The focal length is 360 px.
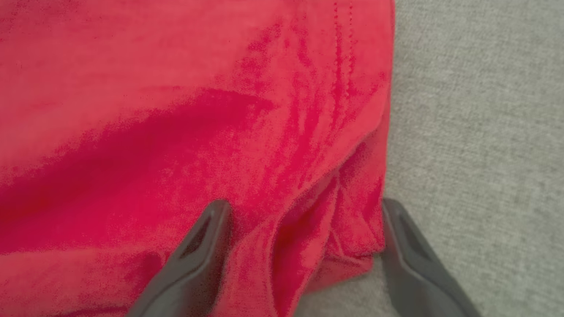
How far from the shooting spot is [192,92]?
0.116 metres

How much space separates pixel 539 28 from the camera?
13.5 centimetres

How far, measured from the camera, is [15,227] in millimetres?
103

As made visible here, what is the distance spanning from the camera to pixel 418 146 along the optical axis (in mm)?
108

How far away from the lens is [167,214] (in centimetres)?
10.2

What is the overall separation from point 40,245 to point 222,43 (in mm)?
82

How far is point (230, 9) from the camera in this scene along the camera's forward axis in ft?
0.434

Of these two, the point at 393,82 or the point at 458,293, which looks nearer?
the point at 458,293

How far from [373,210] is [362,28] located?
2.40 inches

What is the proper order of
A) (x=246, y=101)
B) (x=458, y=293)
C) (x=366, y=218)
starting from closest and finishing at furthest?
(x=458, y=293) < (x=366, y=218) < (x=246, y=101)

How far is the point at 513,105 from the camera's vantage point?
0.112 m

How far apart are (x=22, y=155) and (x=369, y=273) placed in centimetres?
10.4

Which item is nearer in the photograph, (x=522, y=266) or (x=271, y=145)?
(x=522, y=266)

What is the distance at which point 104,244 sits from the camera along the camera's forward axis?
0.321 ft

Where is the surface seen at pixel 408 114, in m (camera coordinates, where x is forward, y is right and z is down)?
(0.116, 0.041, -0.014)

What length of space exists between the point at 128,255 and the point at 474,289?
85 mm

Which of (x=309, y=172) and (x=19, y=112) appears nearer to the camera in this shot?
(x=309, y=172)

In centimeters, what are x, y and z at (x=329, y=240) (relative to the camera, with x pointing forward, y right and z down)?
(9.1, 1.2, 2.1)

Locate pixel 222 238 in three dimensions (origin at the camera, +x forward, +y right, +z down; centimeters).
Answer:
(8.9, -1.5, 2.0)

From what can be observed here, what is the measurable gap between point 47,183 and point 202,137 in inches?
1.79

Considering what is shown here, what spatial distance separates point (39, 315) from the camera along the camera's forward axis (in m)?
0.086

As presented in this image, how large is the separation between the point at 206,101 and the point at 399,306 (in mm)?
80

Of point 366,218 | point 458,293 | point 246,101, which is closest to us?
point 458,293
